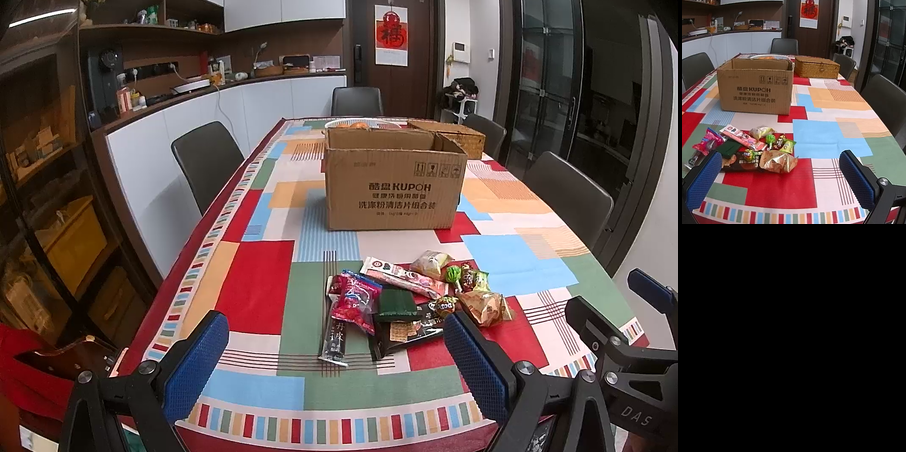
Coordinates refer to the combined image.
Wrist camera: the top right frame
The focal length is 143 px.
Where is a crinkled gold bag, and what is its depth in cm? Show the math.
Location: (779, 163)
Opposite edges: (760, 157), (795, 166)
Size in pixels = sqrt((795 - 760)^2 + (166 - 157)^2) = 36 px
Real size ≈ 7.2 cm
Depth = focal length * real size / size in pixels = 143 * 7.2 / 36 = 28.6 cm
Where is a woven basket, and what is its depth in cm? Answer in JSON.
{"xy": [817, 67], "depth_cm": 76.0}
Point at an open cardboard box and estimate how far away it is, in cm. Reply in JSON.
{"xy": [755, 88], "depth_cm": 40.9}
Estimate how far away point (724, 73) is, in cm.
38.6
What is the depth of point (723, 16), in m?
2.017
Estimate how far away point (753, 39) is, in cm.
201.7
